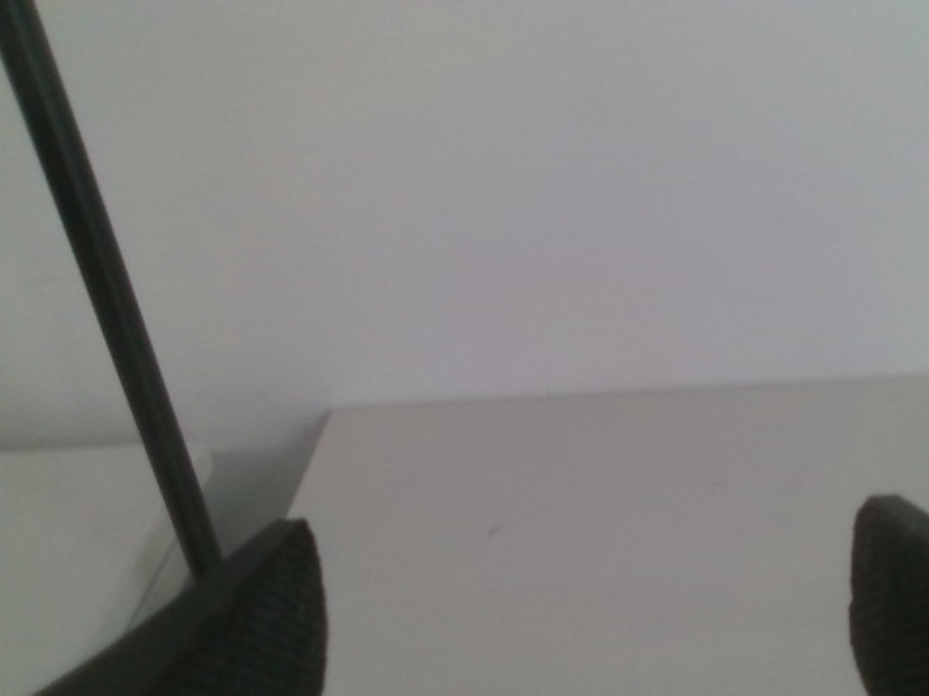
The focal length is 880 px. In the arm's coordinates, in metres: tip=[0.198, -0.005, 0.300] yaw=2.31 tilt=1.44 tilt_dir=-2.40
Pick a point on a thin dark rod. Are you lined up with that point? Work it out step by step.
Thin dark rod: at (111, 290)
Where the gripper would land if lowered vertically: below the picture
Offset right in the picture: about -0.219 m
Offset up in the picture: about 0.291 m
Picture right, in the arm's axes = (cos(yaw), sin(yaw)) = (cos(2.31), sin(2.31)) = (-0.674, 0.739)
Picture up, in the arm's axes = (-sin(yaw), cos(yaw)) = (-0.739, -0.674)
Move = offset right * picture right + offset up * picture up = -0.219 * (-0.674, 0.739) + 0.291 * (-0.739, -0.674) = (-0.067, -0.358) m
New position = tip + move = (0.198, -0.005) + (-0.067, -0.358) = (0.131, -0.363) m
Length of the move = sqrt((-0.067)^2 + (-0.358)^2) = 0.364 m
Lined up (within 0.02 m)? 0.364 >= 0.02, so no
